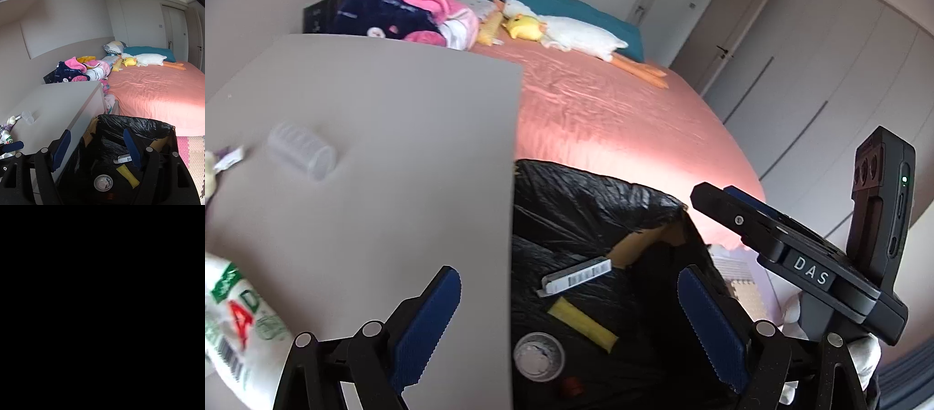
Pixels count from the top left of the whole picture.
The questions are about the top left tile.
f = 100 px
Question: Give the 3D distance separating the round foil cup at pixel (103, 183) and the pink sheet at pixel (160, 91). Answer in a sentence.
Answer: As the crow flies, the round foil cup at pixel (103, 183) to the pink sheet at pixel (160, 91) is 82.1 cm.

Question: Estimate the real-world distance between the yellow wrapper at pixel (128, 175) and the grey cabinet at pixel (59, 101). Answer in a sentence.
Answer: Between the yellow wrapper at pixel (128, 175) and the grey cabinet at pixel (59, 101), the distance is 43.9 cm.

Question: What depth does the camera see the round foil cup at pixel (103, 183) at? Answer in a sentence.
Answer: The camera is separated from the round foil cup at pixel (103, 183) by 31.0 cm.

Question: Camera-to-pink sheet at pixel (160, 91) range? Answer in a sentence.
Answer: Measured from the camera, the pink sheet at pixel (160, 91) is 76.4 cm away.

